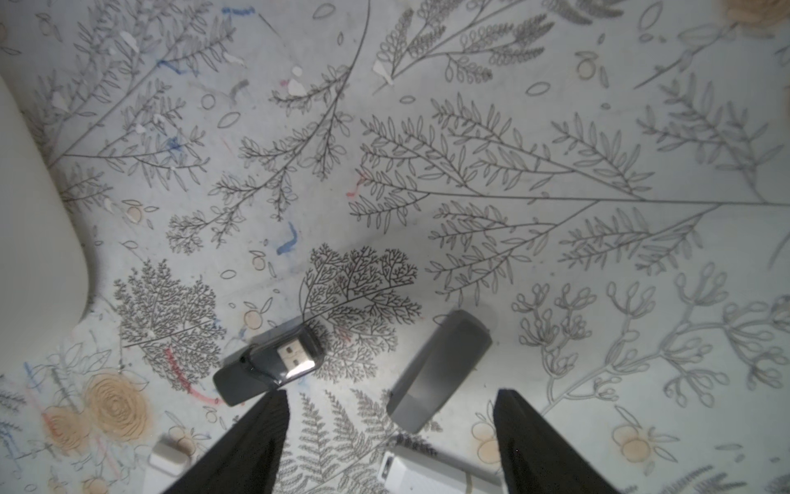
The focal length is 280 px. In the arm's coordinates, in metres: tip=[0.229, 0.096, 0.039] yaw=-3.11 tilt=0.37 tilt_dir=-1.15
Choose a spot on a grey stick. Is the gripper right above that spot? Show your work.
Grey stick: at (440, 369)
Where the gripper would land: (402, 361)
Gap right in the picture ≈ 0.017 m
Gap up in the picture ≈ 0.000 m
Picture right, in the arm's axes = (cos(yaw), sin(yaw)) = (cos(-3.11), sin(-3.11)) = (-1.000, -0.032)
Picture up, in the arm's axes = (-sin(yaw), cos(yaw)) = (0.032, -1.000)
Move = gap right × picture right + gap up × picture up = 0.017 × (-1.000, -0.032) + 0.000 × (0.032, -1.000) = (-0.017, -0.001) m
New position = tip + move = (0.229, 0.096) + (-0.017, -0.001) = (0.212, 0.095) m
Length of the move = √((-0.017)² + (-0.001)²) = 0.017 m
Lined up (within 0.02 m)? 0.017 < 0.02, so yes
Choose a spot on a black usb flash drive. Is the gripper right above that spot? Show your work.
Black usb flash drive: at (267, 366)
Where the gripper would land: (402, 361)
Gap right in the picture ≈ -0.058 m
Gap up in the picture ≈ -0.002 m
Picture right, in the arm's axes = (cos(yaw), sin(yaw)) = (cos(-3.11), sin(-3.11)) = (-1.000, -0.032)
Picture up, in the arm's axes = (-sin(yaw), cos(yaw)) = (0.032, -1.000)
Move = gap right × picture right + gap up × picture up = -0.058 × (-1.000, -0.032) + (-0.002) × (0.032, -1.000) = (0.058, 0.004) m
New position = tip + move = (0.229, 0.096) + (0.058, 0.004) = (0.287, 0.100) m
Length of the move = √(0.058² + 0.004²) = 0.058 m
Lined up (within 0.02 m)? 0.058 ≥ 0.02, so no
